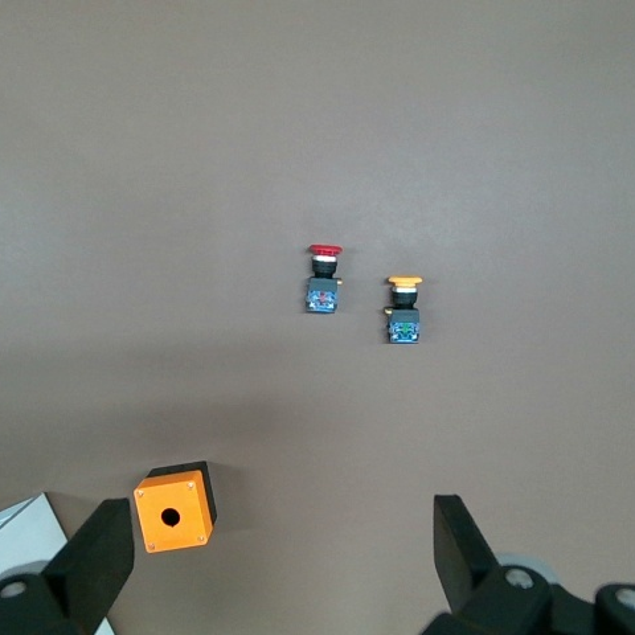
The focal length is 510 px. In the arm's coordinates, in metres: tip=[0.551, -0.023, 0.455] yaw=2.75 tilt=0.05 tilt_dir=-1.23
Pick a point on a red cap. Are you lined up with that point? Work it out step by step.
Red cap: at (320, 250)
Going straight down, the gripper lands at: (316, 338)
Error right in the picture ≈ 0.007 m
Error up in the picture ≈ 0.104 m
Picture right, in the arm's axes = (cos(yaw), sin(yaw)) = (cos(2.75), sin(2.75)) = (-0.924, 0.382)
Picture up, in the arm's axes = (-sin(yaw), cos(yaw)) = (-0.382, -0.924)
Move = error right · picture right + error up · picture up = 0.007 · (-0.924, 0.382) + 0.104 · (-0.382, -0.924) = (-0.046, -0.093) m
New position = tip + move = (0.551, -0.023) + (-0.046, -0.093) = (0.505, -0.116) m
Distance to move = √((-0.046)² + (-0.093)²) = 0.104 m
Lined up (within 0.02 m)? 0.104 ≥ 0.02, so no
